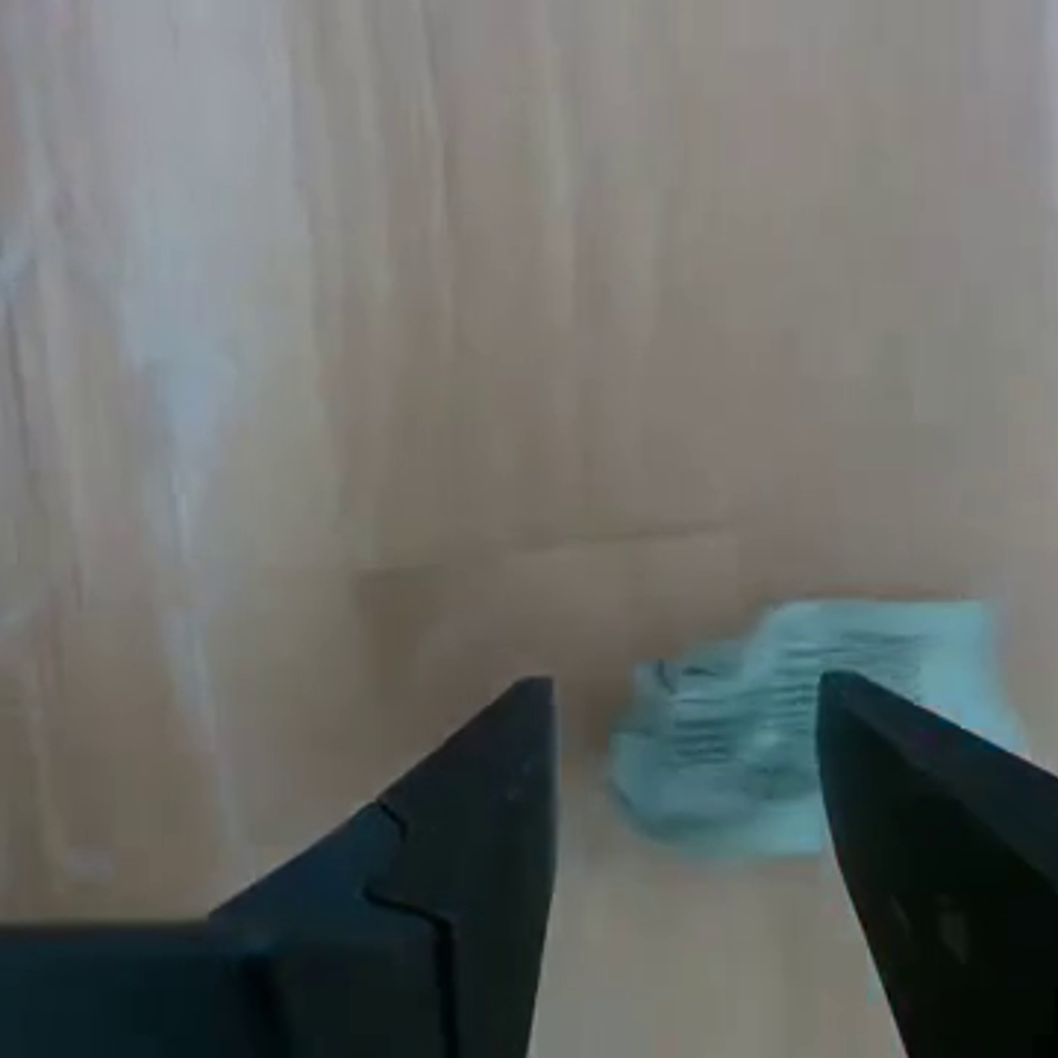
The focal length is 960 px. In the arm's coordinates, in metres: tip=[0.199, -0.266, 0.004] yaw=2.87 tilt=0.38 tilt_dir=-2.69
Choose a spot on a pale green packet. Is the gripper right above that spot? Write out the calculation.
Pale green packet: pixel (712, 745)
Where the gripper would land: (643, 679)
Error right in the image ≈ 0.009 m
Error up in the image ≈ -0.009 m
Image right, in the arm's axes = (cos(yaw), sin(yaw)) = (cos(2.87), sin(2.87)) = (-0.963, 0.268)
Image up, in the arm's axes = (-sin(yaw), cos(yaw)) = (-0.268, -0.963)
Move = error right × image right + error up × image up = 0.009 × (-0.963, 0.268) + (-0.009) × (-0.268, -0.963) = (-0.006, 0.011) m
Goal = tip + move = (0.199, -0.266) + (-0.006, 0.011) = (0.193, -0.255) m
Length of the move = √((-0.006)² + 0.011²) = 0.013 m
Lined up (within 0.02 m)? 0.013 < 0.02, so yes
